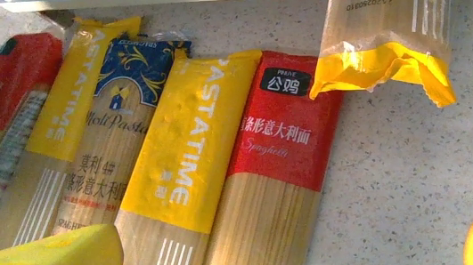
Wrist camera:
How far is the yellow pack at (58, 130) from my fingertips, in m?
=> 0.322 metres
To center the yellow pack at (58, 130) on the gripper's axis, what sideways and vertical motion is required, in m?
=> left: 0.220 metres and down: 0.089 metres
